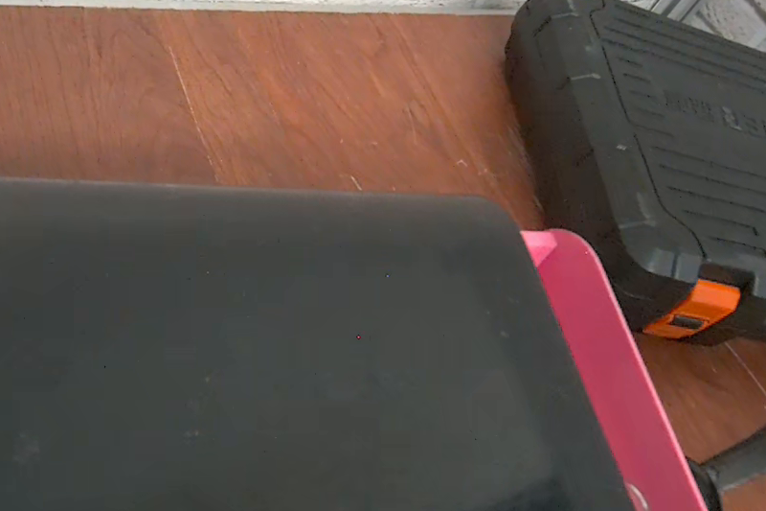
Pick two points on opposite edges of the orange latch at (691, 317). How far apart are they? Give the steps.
Real span ≈ 4.8 cm
Edges: (668, 338), (727, 286)
Apparent span = √((727 − 668)² + (338 − 286)²) = 79 px
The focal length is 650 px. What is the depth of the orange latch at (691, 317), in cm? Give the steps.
Distance = focal length × real span ÷ apparent span = 650 × 4.8 ÷ 79 = 39.5 cm
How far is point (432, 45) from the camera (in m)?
0.546
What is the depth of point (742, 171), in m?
0.459
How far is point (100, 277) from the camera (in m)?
0.136
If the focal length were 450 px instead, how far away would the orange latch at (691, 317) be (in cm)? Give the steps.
Distance = focal length × real span ÷ apparent span = 450 × 4.8 ÷ 79 = 27.3 cm
